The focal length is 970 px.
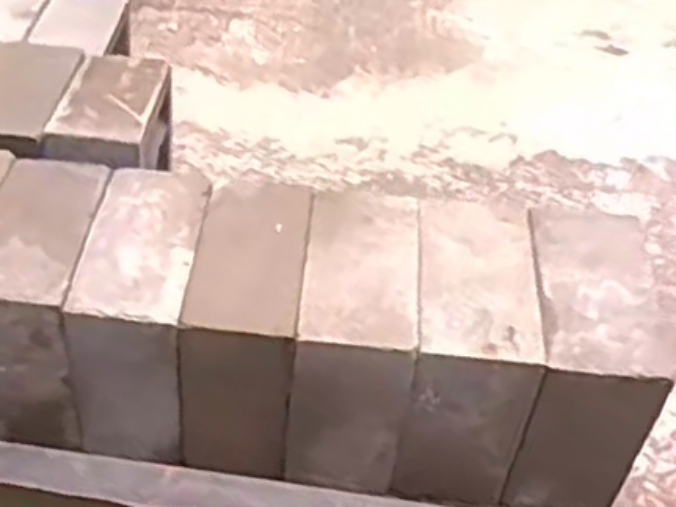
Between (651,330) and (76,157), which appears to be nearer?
(651,330)

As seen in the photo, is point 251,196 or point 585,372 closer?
point 585,372

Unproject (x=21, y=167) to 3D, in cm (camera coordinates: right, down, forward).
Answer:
(-30.8, -8.4, 91.9)

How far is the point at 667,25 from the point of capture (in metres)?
1.66

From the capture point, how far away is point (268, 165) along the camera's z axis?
134.6 centimetres

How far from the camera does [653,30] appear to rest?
1645 mm

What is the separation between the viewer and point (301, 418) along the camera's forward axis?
86.3cm

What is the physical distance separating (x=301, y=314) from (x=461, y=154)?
25.52 inches

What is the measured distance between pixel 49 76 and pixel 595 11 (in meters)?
0.99

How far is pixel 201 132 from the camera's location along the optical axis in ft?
4.57

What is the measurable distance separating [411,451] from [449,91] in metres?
0.74

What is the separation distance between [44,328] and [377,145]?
2.293 feet

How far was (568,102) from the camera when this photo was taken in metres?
1.49

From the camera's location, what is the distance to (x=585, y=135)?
4.702ft

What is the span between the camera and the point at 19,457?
2.093 ft

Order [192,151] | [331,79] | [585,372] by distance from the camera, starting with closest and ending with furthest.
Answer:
[585,372] < [192,151] < [331,79]

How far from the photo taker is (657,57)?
158.3cm

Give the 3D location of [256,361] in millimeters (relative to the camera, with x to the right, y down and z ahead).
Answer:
(-70, 92, 816)

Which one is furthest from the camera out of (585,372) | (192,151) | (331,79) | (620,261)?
(331,79)

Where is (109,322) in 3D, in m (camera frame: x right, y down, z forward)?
(-0.194, 0.058, 0.801)

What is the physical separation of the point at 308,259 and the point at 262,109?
637mm

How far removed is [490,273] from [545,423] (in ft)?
0.44
